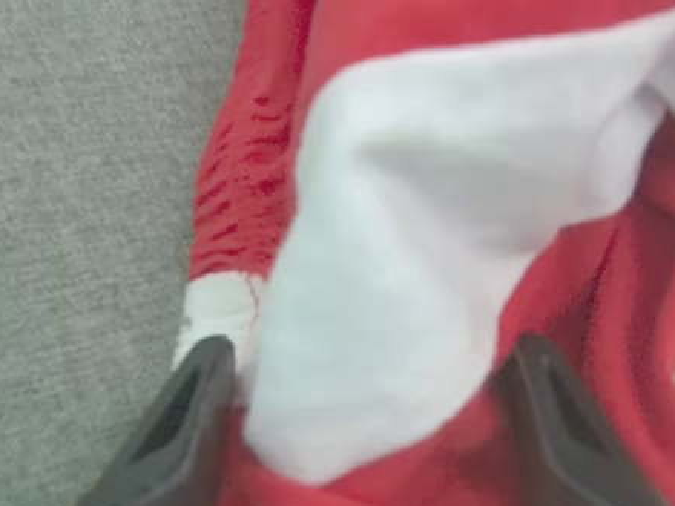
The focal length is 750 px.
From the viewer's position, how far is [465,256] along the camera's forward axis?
0.082m

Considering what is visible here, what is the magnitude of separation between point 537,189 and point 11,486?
0.260 feet

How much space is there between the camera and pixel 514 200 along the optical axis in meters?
0.080

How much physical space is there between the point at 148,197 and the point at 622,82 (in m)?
0.081

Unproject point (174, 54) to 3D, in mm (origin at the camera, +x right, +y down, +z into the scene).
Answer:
(-31, -38, 150)

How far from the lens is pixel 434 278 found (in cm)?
7.9

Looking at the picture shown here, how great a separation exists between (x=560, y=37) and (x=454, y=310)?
0.030 metres

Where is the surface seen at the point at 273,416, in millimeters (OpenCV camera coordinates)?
(-7, 19, 83)

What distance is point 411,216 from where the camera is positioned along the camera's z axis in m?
0.078

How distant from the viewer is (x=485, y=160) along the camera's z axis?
0.076 metres

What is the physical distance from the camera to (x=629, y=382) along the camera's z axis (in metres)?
0.093

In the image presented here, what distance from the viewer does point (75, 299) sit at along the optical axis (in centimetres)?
11.6

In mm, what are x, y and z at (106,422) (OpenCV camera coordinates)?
(-34, 25, 108)

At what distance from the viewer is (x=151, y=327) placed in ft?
0.387

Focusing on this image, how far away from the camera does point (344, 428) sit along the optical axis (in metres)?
0.081
